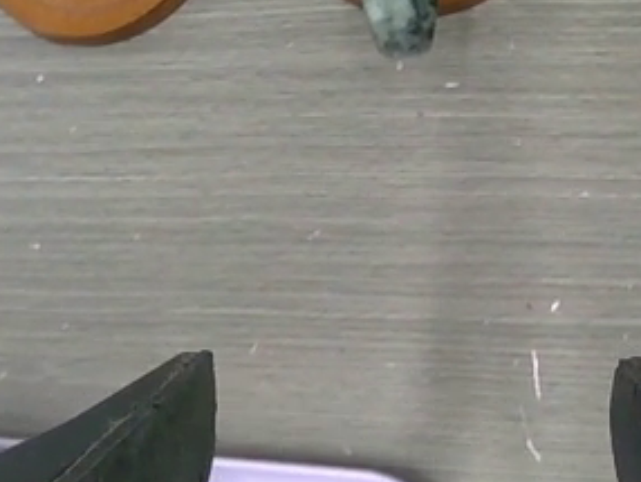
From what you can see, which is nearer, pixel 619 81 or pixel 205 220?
pixel 619 81

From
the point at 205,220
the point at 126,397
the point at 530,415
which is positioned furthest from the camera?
the point at 205,220

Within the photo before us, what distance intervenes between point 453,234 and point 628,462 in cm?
19.0

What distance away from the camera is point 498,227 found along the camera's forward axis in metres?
0.315

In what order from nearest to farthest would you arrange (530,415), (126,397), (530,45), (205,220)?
(126,397)
(530,415)
(530,45)
(205,220)

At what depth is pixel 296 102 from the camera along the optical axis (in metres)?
0.345

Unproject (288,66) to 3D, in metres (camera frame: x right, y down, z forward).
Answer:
(-0.012, -0.068, 0.349)

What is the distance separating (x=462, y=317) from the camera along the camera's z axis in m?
0.313

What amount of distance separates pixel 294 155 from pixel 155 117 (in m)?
0.061

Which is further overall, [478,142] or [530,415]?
[478,142]

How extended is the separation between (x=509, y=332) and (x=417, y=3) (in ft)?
0.390

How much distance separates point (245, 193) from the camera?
1.134 feet

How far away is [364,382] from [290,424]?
32 millimetres

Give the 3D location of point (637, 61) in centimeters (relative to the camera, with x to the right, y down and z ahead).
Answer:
(11.4, -6.5, 30.8)

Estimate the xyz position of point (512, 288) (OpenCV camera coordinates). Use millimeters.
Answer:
(69, 17, 310)

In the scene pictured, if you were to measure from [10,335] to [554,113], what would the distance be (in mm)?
231

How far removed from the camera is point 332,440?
0.321 metres

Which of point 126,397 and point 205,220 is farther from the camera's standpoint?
point 205,220

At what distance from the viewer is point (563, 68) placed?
31.6 cm

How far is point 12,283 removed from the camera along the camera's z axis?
0.370 meters

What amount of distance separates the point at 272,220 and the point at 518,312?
0.328 feet

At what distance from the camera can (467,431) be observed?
307 millimetres

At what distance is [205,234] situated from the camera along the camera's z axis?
0.348m
